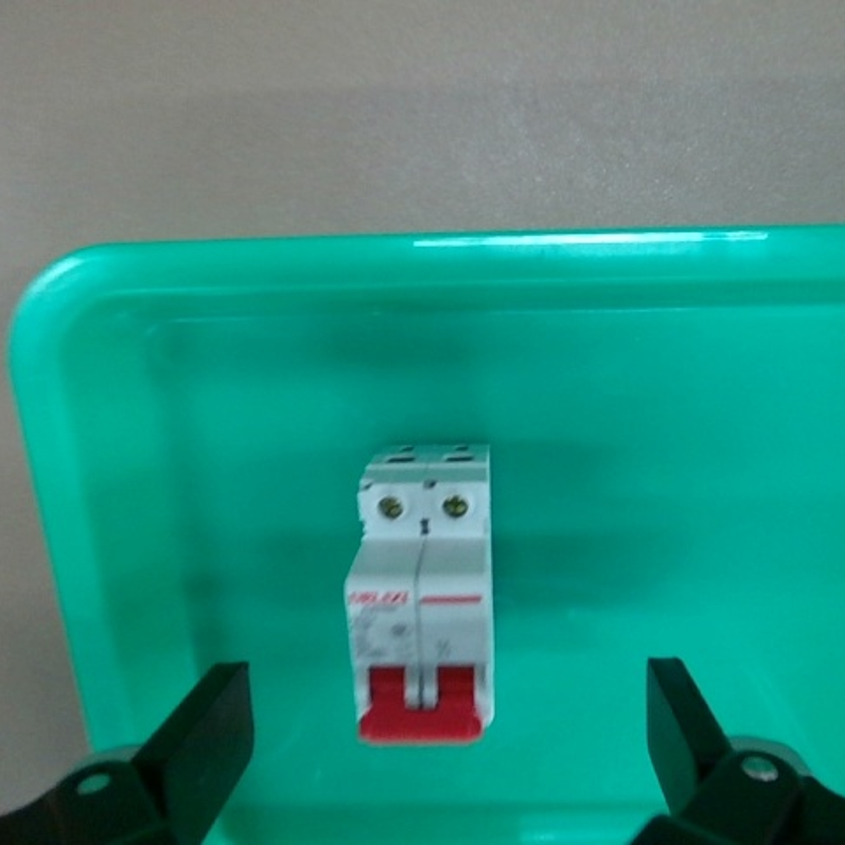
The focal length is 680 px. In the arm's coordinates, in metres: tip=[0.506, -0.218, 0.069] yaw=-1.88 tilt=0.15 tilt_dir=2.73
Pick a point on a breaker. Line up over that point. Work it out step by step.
Breaker: pixel (421, 576)
Spot straight below the gripper: (452, 642)
Offset right in the image ≈ -0.008 m
Offset up in the image ≈ 0.016 m
Image right, in the arm's axes = (cos(yaw), sin(yaw)) = (cos(-1.88), sin(-1.88)) = (-0.304, -0.953)
Image up, in the arm's axes = (-sin(yaw), cos(yaw)) = (0.953, -0.304)
Move = offset right × image right + offset up × image up = -0.008 × (-0.304, -0.953) + 0.016 × (0.953, -0.304) = (0.018, 0.003) m
Goal = tip + move = (0.506, -0.218) + (0.018, 0.003) = (0.524, -0.215) m
Distance to move = √(0.018² + 0.003²) = 0.018 m
Lined up before the move (within 0.02 m)? 0.018 < 0.02, so yes
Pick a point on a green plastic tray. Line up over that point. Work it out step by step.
Green plastic tray: pixel (768, 439)
Spot straight below the gripper: (452, 642)
Offset right in the image ≈ 0.099 m
Offset up in the image ≈ 0.037 m
Image right, in the arm's axes = (cos(yaw), sin(yaw)) = (cos(-1.88), sin(-1.88)) = (-0.304, -0.953)
Image up, in the arm's axes = (-sin(yaw), cos(yaw)) = (0.953, -0.304)
Move = offset right × image right + offset up × image up = 0.099 × (-0.304, -0.953) + 0.037 × (0.953, -0.304) = (0.005, -0.106) m
Goal = tip + move = (0.506, -0.218) + (0.005, -0.106) = (0.511, -0.324) m
Distance to move = √(0.005² + (-0.106)²) = 0.106 m
Lined up before the move (within 0.02 m)? 0.106 ≥ 0.02, so no
